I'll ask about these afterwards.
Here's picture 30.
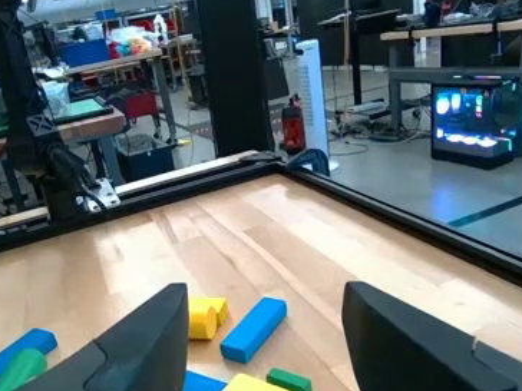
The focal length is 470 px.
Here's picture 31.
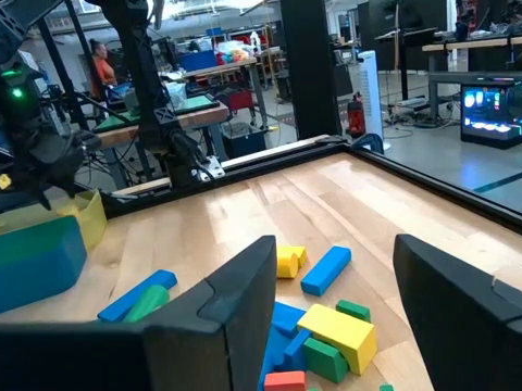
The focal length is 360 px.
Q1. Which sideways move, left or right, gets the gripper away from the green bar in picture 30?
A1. right

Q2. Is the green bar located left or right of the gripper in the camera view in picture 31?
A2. left

